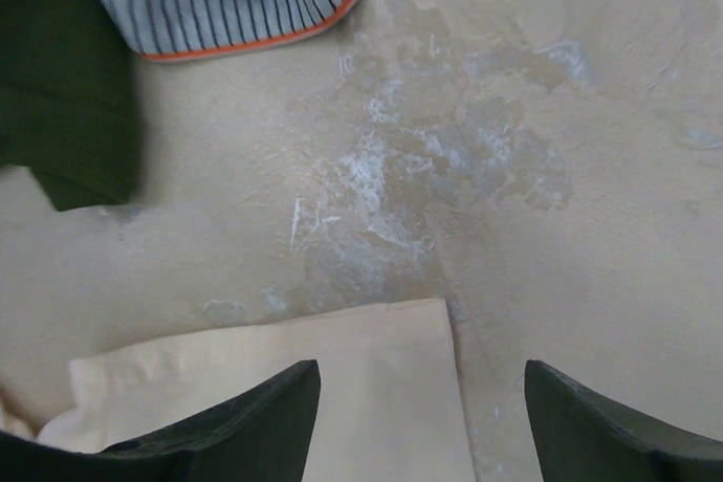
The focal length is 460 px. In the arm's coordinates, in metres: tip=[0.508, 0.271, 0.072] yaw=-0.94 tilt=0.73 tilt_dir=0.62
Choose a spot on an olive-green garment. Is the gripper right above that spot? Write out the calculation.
Olive-green garment: pixel (58, 115)
Spot straight below the gripper: (420, 337)
Offset right in the picture ≈ -0.133 m
Offset up in the picture ≈ 0.088 m
Picture right, in the arm's axes = (cos(yaw), sin(yaw)) = (cos(-0.94), sin(-0.94)) = (0.590, -0.808)
Picture up, in the arm's axes = (-sin(yaw), cos(yaw)) = (0.808, 0.590)
Move = offset right * picture right + offset up * picture up = -0.133 * (0.590, -0.808) + 0.088 * (0.808, 0.590) = (-0.007, 0.159) m
Target = tip + move = (0.508, 0.271) + (-0.007, 0.159) = (0.501, 0.430) m
Length of the move = sqrt((-0.007)^2 + 0.159^2) = 0.159 m
Lined up (within 0.02 m)? 0.159 >= 0.02, so no
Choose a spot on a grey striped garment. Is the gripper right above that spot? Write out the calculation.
Grey striped garment: pixel (174, 30)
Spot straight below the gripper: (420, 337)
Offset right in the picture ≈ -0.102 m
Offset up in the picture ≈ 0.132 m
Picture right, in the arm's axes = (cos(yaw), sin(yaw)) = (cos(-0.94), sin(-0.94)) = (0.590, -0.808)
Picture up, in the arm's axes = (-sin(yaw), cos(yaw)) = (0.808, 0.590)
Move = offset right * picture right + offset up * picture up = -0.102 * (0.590, -0.808) + 0.132 * (0.808, 0.590) = (0.046, 0.160) m
Target = tip + move = (0.508, 0.271) + (0.046, 0.160) = (0.554, 0.431) m
Length of the move = sqrt(0.046^2 + 0.160^2) = 0.166 m
Lined up (within 0.02 m)? 0.166 >= 0.02, so no
